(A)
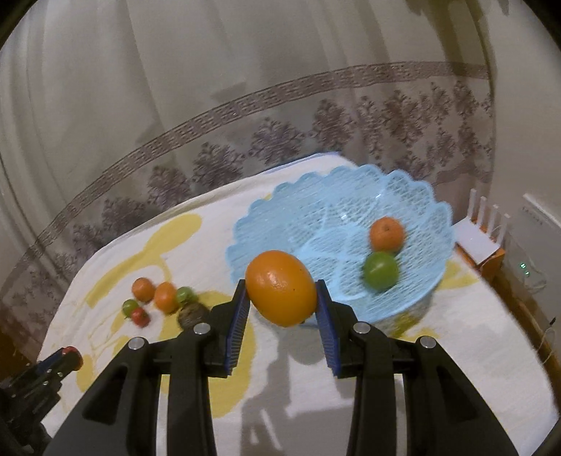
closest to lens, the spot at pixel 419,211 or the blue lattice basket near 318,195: the spot at pixel 419,211
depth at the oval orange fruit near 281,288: 103 millimeters
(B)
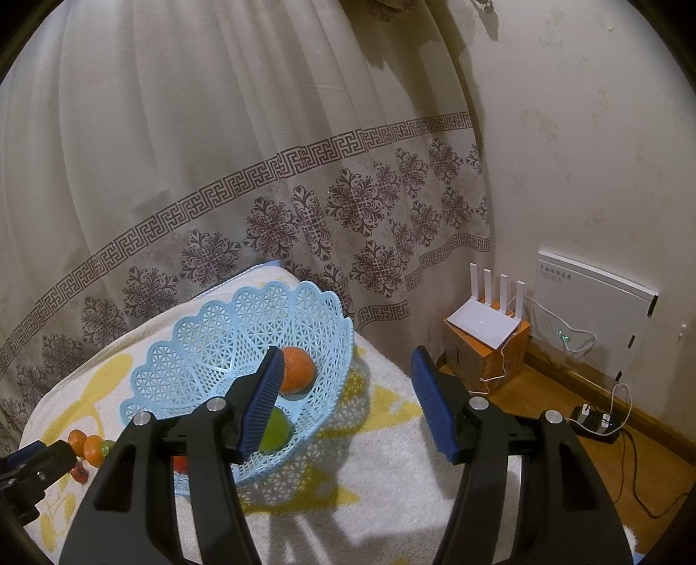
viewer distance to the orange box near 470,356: 782 millimeters
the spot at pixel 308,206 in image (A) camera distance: 285 millimeters
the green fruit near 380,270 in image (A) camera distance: 169 millimeters
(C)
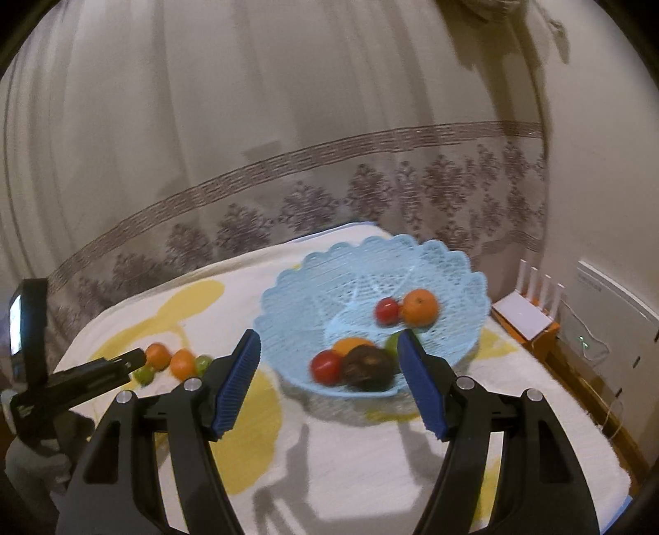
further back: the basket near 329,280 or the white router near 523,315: the white router
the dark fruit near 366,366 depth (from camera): 162 millimeters
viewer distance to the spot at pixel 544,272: 676 millimeters
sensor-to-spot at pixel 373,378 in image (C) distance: 155 millimeters
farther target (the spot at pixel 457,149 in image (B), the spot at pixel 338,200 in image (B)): the spot at pixel 457,149 in image (B)
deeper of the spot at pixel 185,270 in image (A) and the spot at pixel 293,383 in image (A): the spot at pixel 185,270 in image (A)
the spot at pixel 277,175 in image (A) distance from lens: 425 millimeters
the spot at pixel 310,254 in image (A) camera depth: 247 millimeters
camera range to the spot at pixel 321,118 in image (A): 500 millimeters
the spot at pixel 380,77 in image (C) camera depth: 387 millimeters
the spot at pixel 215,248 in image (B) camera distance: 503 millimeters
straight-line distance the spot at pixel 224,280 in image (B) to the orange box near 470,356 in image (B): 750 millimeters
